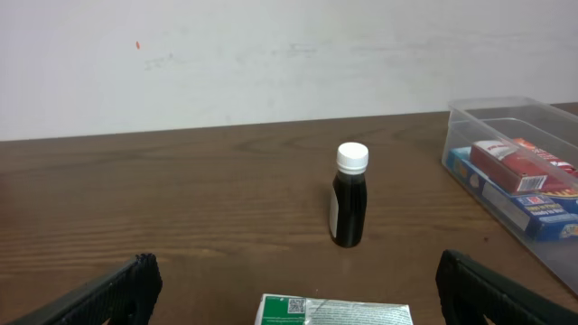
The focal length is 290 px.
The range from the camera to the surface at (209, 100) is 57.9 cm.
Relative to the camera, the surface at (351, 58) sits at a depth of 56.6 cm.
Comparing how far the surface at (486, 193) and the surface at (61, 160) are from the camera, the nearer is the surface at (486, 193).
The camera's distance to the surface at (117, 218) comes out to 37.3 cm.
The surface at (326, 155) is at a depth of 49.6 cm.
